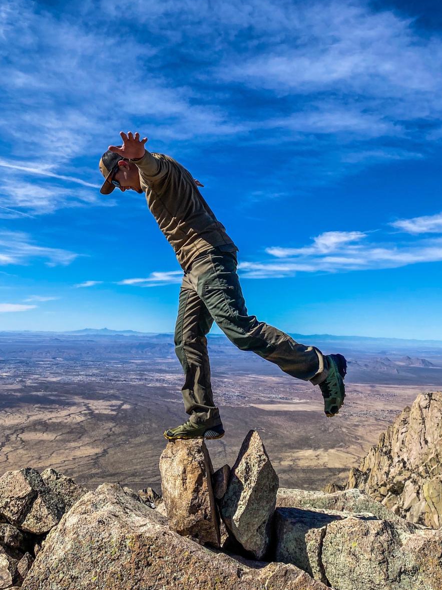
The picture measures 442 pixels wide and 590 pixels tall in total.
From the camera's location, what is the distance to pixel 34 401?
7535cm

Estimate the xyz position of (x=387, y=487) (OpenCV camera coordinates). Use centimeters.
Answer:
(461, 535, 1310)

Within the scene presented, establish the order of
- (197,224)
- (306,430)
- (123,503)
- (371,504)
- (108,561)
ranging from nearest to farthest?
1. (108,561)
2. (123,503)
3. (197,224)
4. (371,504)
5. (306,430)

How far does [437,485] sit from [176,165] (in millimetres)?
7991

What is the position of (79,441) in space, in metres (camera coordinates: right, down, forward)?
(-15.29, 15.69, 47.64)

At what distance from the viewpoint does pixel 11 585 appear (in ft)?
14.4

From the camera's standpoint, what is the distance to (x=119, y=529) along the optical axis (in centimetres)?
314

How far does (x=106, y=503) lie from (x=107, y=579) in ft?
1.98

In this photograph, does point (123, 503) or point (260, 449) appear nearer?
point (123, 503)

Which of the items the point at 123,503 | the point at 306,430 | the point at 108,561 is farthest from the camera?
the point at 306,430

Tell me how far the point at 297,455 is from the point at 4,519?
1680 inches

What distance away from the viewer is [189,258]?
14.4 feet

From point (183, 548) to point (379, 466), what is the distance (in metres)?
17.0

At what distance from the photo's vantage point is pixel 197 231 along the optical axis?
4.34 m

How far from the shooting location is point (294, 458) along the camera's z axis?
43440mm

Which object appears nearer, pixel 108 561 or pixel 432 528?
pixel 108 561

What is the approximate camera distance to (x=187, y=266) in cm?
444

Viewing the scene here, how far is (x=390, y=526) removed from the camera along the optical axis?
4.15 meters

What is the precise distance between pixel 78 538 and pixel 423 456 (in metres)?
15.1

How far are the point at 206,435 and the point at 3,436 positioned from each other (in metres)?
51.9

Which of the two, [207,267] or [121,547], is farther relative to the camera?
[207,267]

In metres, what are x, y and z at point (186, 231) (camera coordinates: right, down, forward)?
(-0.35, -0.64, 4.37)

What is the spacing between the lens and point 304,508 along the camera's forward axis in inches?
192
